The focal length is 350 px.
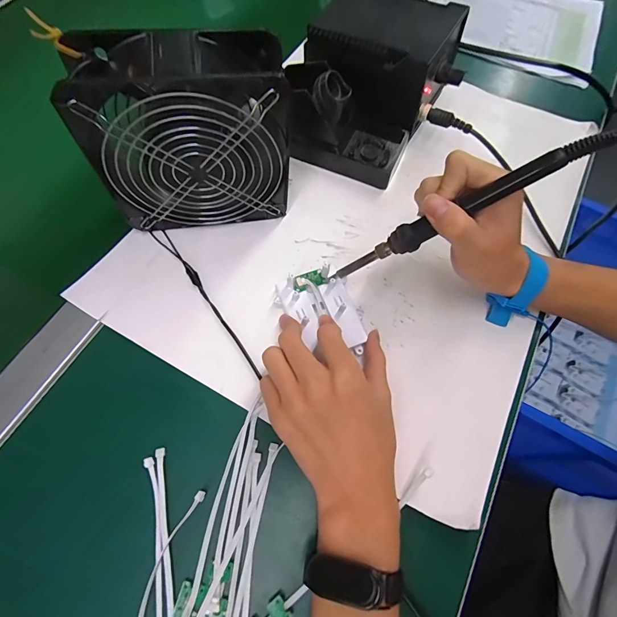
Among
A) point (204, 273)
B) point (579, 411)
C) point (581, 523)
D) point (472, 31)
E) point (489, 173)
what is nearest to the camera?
point (489, 173)

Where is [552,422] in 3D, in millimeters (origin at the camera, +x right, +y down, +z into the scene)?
(312, 146, 452)

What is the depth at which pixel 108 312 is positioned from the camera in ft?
1.020

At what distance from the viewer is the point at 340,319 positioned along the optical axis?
1.036 feet

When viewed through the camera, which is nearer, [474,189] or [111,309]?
[474,189]

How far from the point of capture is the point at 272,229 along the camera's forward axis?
0.362 metres

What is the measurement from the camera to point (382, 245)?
288 millimetres

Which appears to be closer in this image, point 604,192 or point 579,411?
point 579,411

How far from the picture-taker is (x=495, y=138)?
48.4cm

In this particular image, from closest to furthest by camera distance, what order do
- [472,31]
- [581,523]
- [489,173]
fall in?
[489,173]
[581,523]
[472,31]

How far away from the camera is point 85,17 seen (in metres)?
0.566

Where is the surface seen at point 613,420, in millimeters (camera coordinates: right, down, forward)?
(613, 225, 710)

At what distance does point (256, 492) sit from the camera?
0.873 ft

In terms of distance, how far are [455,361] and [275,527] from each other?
0.201 meters

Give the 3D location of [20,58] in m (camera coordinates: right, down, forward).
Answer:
(-0.470, -0.409, 0.578)

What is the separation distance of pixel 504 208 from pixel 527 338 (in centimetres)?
13.5

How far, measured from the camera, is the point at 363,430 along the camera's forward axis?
239 mm

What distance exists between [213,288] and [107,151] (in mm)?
133

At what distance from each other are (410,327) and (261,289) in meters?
0.143

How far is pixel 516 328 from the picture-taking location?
0.325 metres

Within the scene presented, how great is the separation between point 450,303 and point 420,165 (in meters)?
0.167

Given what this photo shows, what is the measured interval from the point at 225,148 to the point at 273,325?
5.90 inches
